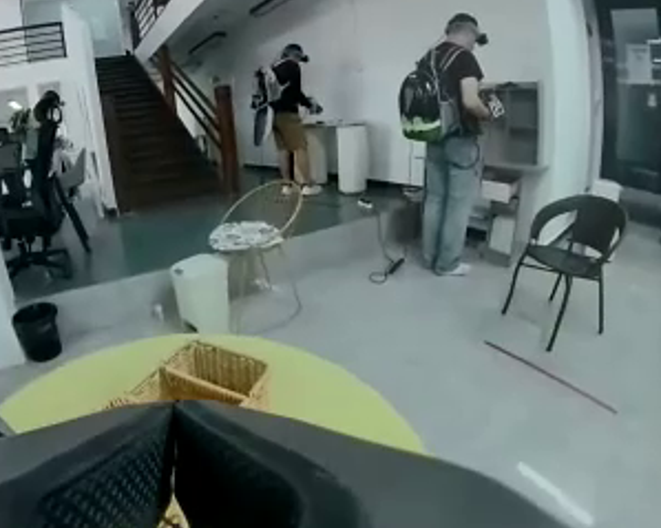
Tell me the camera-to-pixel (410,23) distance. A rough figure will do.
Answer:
Approximately 9 ft.
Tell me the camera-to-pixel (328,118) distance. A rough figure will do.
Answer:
Approximately 13 ft.
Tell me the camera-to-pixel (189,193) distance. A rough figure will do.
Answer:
Approximately 12 ft.
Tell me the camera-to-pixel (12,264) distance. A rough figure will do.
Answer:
Approximately 5 ft.
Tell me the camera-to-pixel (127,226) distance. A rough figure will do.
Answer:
Approximately 8 ft.
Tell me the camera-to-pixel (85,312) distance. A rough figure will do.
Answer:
Approximately 5 ft.
